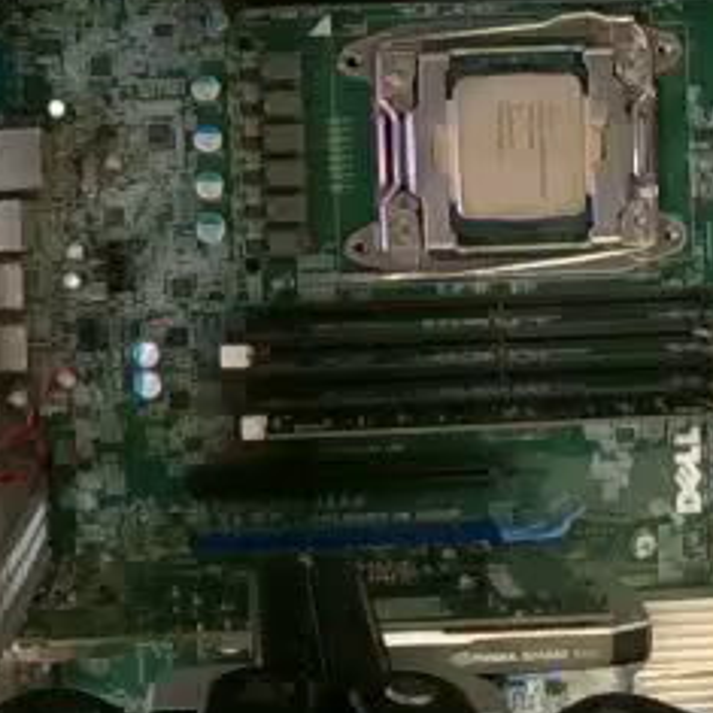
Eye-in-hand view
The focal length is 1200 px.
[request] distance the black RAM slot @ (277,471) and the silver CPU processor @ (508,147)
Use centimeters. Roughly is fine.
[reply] distance from the black RAM slot @ (277,471) to the silver CPU processor @ (508,147) is roughly 12 centimetres
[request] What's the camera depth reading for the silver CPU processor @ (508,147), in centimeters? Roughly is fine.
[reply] The estimated depth of the silver CPU processor @ (508,147) from the camera is 35 centimetres.
